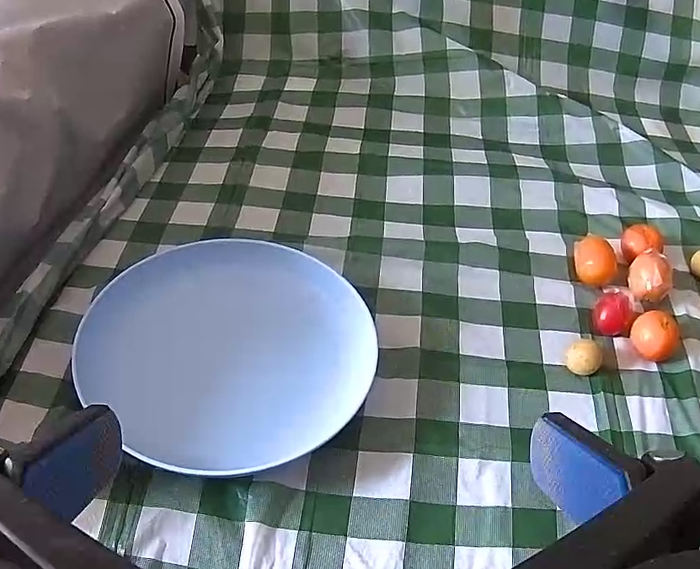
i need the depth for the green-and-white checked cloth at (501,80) 25.2 in.
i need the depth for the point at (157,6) 21.9 in.
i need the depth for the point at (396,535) 13.0 in.
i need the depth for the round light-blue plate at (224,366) 15.9 in.
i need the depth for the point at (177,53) 24.3 in.
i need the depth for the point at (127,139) 22.0 in.
